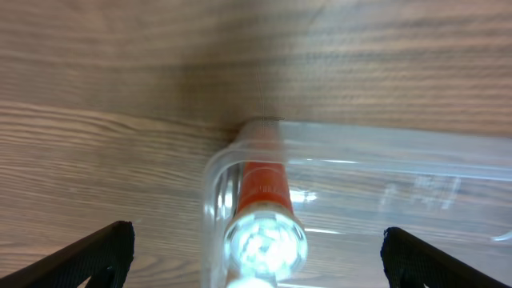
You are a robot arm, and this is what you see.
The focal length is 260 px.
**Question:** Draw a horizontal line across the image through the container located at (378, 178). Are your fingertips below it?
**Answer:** Yes.

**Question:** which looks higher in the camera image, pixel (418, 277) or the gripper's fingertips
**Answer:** In the camera image, the gripper's fingertips appear higher than pixel (418, 277).

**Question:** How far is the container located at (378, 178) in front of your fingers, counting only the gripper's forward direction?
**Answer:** Measured along the approach axis, the fingertips are short of the container by 136 mm.

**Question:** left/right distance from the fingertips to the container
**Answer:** To line the gripper up with the container, it needs to move 115 mm right.

